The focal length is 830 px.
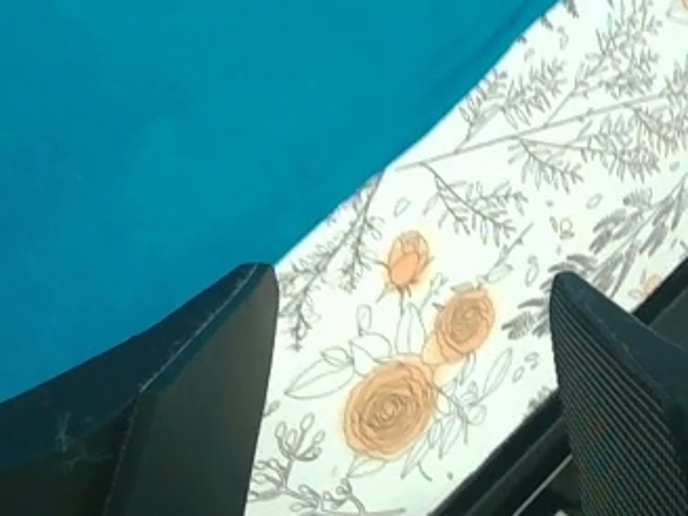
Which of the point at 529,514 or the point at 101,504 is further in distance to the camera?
the point at 529,514

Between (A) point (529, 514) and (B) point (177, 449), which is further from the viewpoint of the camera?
(A) point (529, 514)

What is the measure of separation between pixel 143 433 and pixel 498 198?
23.0 centimetres

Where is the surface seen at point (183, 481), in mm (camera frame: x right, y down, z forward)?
(-18, 25, 98)

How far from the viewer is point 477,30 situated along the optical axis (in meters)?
0.268

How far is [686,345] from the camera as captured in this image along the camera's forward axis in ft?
1.253

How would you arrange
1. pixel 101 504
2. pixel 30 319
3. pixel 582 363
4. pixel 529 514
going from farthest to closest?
1. pixel 529 514
2. pixel 30 319
3. pixel 582 363
4. pixel 101 504

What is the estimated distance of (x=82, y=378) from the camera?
9.6 centimetres

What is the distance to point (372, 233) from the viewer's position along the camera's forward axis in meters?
0.276

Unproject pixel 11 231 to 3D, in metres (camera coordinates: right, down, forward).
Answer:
(-0.086, -0.007, 0.220)

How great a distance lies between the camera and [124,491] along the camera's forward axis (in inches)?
3.13

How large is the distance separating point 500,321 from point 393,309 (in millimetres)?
51

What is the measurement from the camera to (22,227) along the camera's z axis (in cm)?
22.1

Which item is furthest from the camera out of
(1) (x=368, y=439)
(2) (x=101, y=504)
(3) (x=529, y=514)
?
(3) (x=529, y=514)

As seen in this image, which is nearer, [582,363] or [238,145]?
[582,363]

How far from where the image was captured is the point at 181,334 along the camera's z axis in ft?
0.362

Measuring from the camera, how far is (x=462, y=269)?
300mm

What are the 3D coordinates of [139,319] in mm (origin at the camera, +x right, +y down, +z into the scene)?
(-58, 17, 245)

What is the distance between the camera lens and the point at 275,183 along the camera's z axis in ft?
0.826

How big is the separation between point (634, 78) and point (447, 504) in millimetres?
185

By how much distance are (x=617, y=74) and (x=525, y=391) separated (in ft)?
0.435
